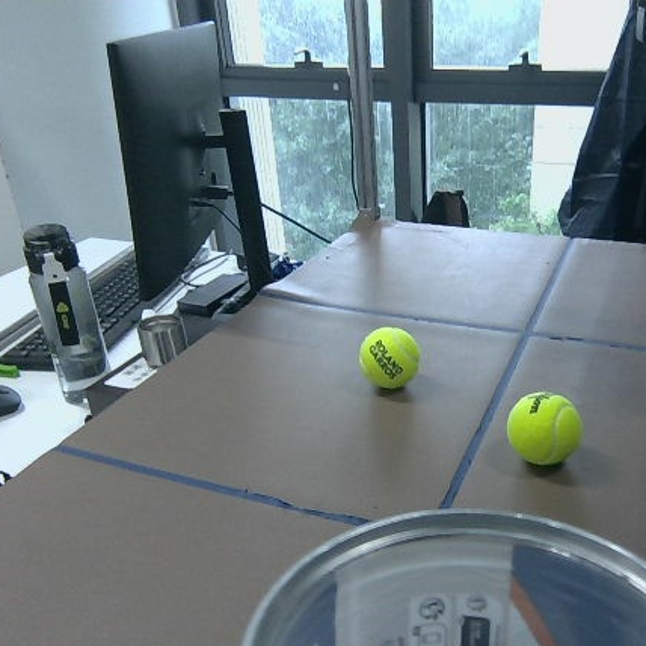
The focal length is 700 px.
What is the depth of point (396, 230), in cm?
147.4
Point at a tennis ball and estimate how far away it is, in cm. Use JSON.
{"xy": [545, 426], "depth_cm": 67.6}
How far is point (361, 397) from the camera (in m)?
0.865
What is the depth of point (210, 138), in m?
1.112
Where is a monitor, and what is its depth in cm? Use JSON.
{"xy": [186, 147], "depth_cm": 107.5}
